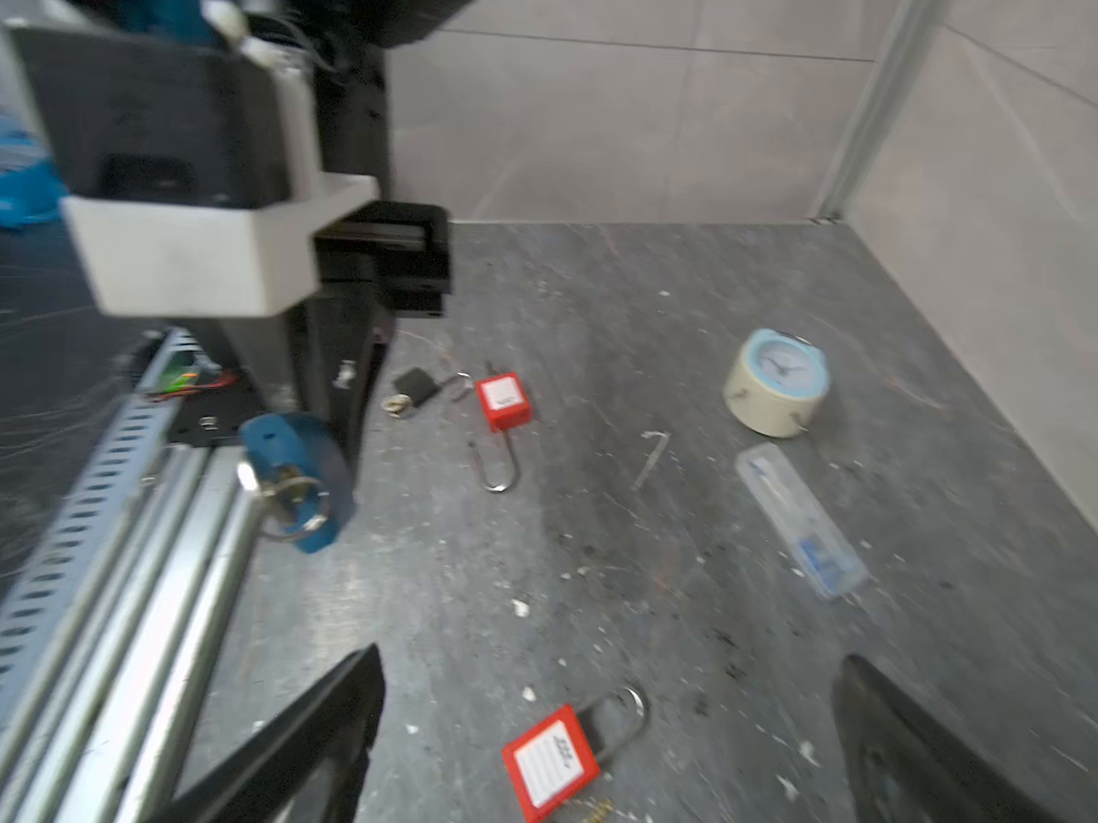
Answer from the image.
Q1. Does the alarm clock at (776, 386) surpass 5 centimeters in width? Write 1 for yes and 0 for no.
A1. 1

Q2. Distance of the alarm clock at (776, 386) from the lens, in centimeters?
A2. 41.5

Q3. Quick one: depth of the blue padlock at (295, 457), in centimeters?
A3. 13.1

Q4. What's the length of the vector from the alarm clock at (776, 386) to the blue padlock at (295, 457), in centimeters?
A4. 37.2

